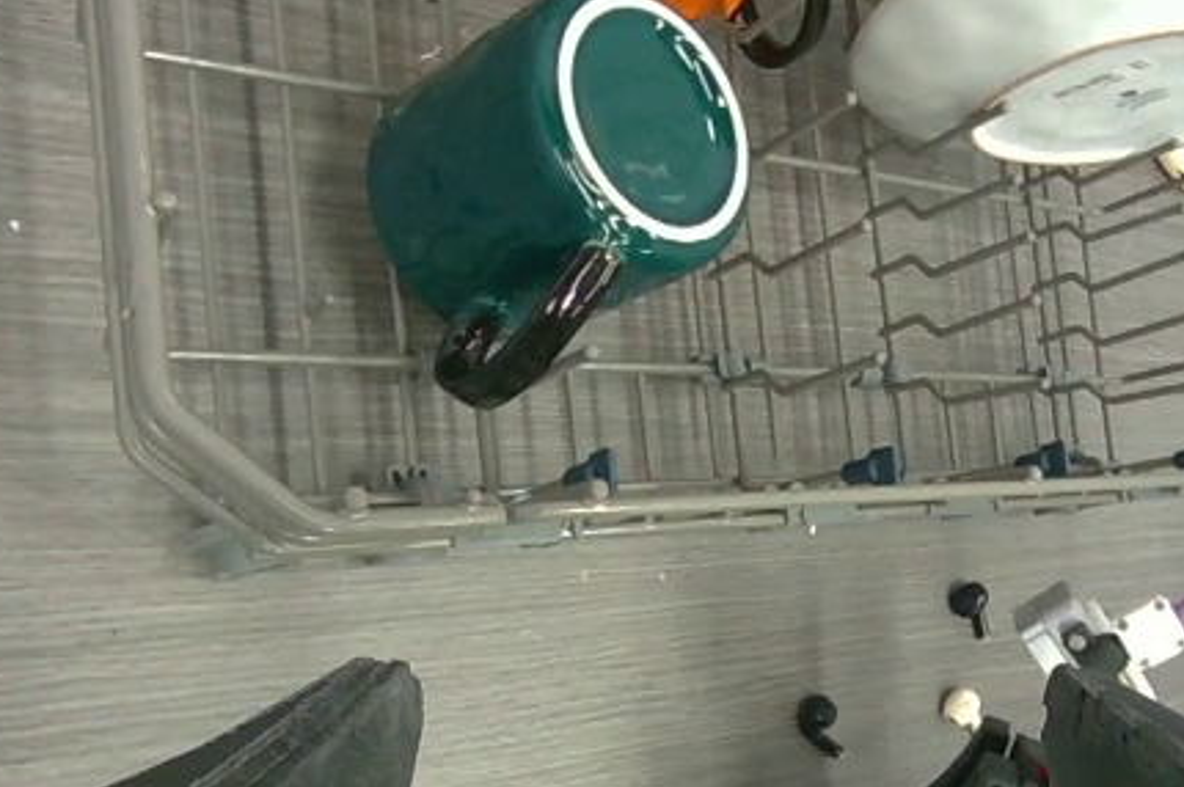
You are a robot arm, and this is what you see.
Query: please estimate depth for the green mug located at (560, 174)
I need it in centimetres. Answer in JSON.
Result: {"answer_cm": 27.8}
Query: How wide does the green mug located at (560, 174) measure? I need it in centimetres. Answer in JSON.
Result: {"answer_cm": 7.8}
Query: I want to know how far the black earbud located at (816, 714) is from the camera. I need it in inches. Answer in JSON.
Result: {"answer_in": 18.1}
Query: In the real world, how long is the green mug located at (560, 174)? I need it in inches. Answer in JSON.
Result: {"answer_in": 4.5}
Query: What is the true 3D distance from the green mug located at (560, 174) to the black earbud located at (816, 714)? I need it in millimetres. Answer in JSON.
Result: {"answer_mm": 257}
